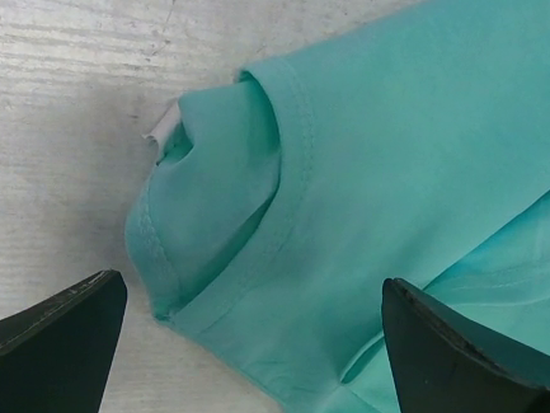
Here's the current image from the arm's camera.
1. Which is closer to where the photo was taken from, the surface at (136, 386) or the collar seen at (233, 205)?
The closer one is the collar seen at (233, 205).
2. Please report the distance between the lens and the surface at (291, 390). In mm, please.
Around 211 millimetres.
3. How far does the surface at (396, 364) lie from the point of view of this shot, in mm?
It's 132 millimetres away.
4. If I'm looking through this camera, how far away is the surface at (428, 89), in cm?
About 20.3 centimetres from the camera.
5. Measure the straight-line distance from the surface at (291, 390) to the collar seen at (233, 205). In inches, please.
Somewhere around 3.5 inches.
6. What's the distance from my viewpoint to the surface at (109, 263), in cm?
Roughly 19.5 centimetres.
